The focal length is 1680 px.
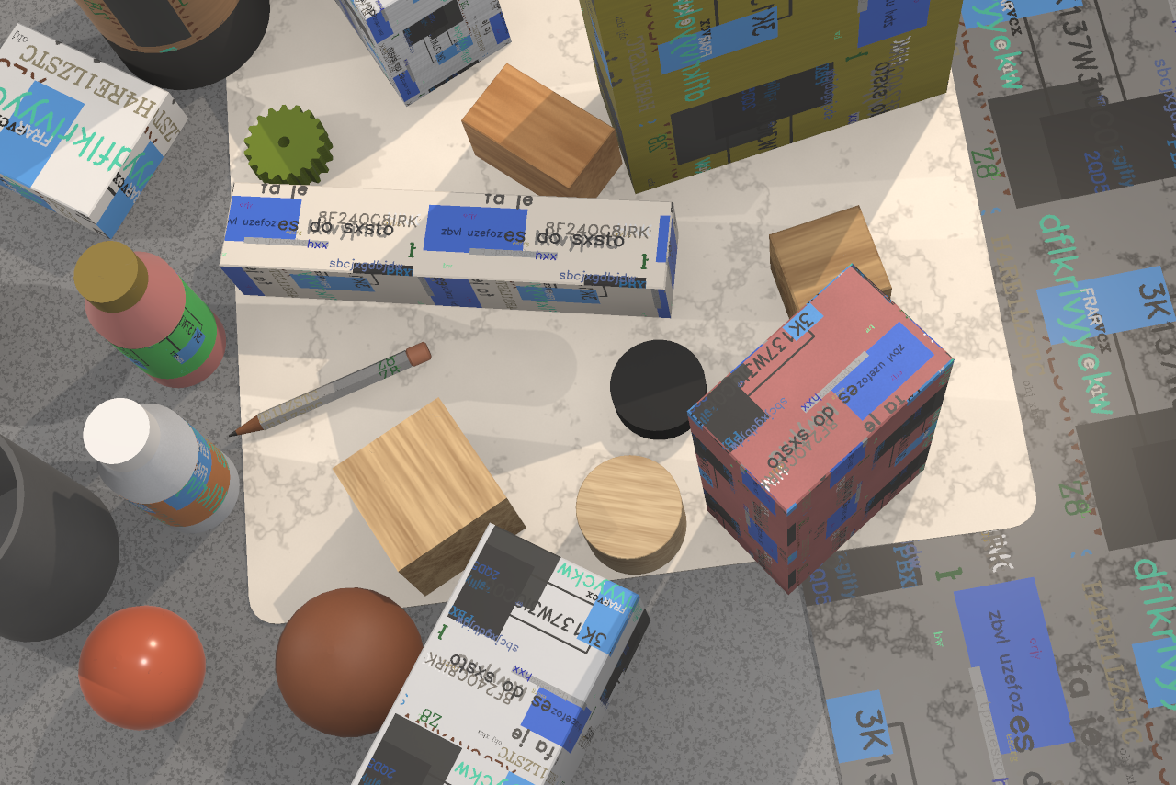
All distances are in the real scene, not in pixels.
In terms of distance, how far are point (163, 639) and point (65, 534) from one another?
0.07 meters

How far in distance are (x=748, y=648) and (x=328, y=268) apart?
0.27m

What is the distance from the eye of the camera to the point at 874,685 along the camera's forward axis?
4.784 feet

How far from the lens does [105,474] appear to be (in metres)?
0.75

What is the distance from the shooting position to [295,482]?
819 mm

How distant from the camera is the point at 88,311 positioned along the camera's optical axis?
777mm

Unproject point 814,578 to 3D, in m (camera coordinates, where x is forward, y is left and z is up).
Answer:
(1.493, -0.202, -0.166)

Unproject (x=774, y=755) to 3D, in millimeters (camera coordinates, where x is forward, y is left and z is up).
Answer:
(754, -84, -163)

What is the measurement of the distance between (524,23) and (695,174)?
128 millimetres

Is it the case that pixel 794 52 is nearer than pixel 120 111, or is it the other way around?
pixel 794 52

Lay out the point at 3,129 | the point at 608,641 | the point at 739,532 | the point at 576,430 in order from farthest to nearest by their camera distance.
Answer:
the point at 3,129
the point at 576,430
the point at 739,532
the point at 608,641

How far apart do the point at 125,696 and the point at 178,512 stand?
0.09 meters

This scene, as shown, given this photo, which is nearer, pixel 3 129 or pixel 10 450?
pixel 10 450

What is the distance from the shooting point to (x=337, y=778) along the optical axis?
77.4 centimetres

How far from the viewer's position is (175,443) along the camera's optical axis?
0.75 meters

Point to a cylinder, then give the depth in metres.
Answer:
(631, 514), 0.758 metres

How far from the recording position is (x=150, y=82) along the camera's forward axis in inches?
35.21

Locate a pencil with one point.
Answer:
[336,389]

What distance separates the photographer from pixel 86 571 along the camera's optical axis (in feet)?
2.58
